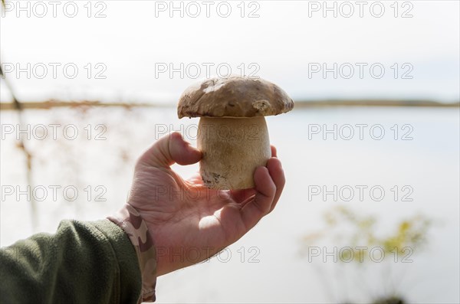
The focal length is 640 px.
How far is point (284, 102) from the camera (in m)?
0.53
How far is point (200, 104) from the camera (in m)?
0.52
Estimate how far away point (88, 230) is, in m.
0.47
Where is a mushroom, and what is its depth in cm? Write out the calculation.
Location: (232, 126)
Edges: (225, 187), (240, 77)
Size in the image = √((240 - 225)² + (187 - 77)²) = 111 px
True size ≈ 9.4 cm
Distance from the camera = focal length × true size / size in the image = 640 × 9.4 / 111 = 54.2 cm
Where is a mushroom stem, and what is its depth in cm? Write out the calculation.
Location: (232, 151)
Edges: (210, 187), (252, 117)
Size in the image = √((252 - 210)² + (187 - 117)²) = 82 px
True size ≈ 7.0 cm
Distance from the camera = focal length × true size / size in the image = 640 × 7.0 / 82 = 54.6 cm
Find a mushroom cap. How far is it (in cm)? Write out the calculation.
Location: (234, 98)
Edges: (179, 101), (289, 98)
Size in the image = √((289 - 179)² + (101 - 98)²) = 110 px
True size ≈ 8.8 cm
Distance from the camera = focal length × true size / size in the image = 640 × 8.8 / 110 = 51.2 cm
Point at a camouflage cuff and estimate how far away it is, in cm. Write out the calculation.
Location: (140, 246)
Edges: (126, 204), (154, 301)
Size in the image = √((154 - 126)² + (301 - 204)²) = 101 px
True size ≈ 7.7 cm
Distance from the camera = focal length × true size / size in the image = 640 × 7.7 / 101 = 48.8 cm
